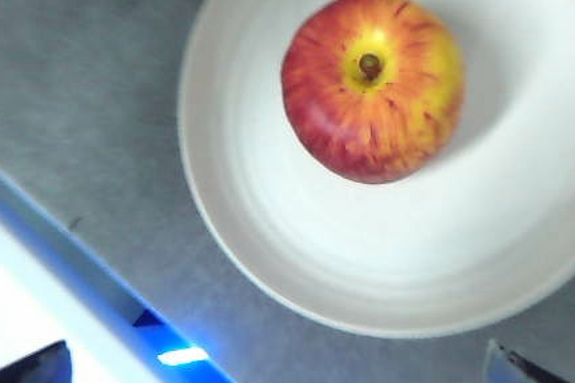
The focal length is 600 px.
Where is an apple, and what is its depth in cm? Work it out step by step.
Location: (371, 68)
Opposite edges: (307, 150), (438, 19)
Apparent span = √((438 − 307)² + (150 − 19)²) = 185 px
Physical span ≈ 6.7 cm
Distance = focal length × physical span ÷ apparent span = 600 × 6.7 ÷ 185 = 21.7 cm
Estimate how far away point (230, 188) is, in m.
0.291
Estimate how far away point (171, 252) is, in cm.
31.4
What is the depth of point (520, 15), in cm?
26.0
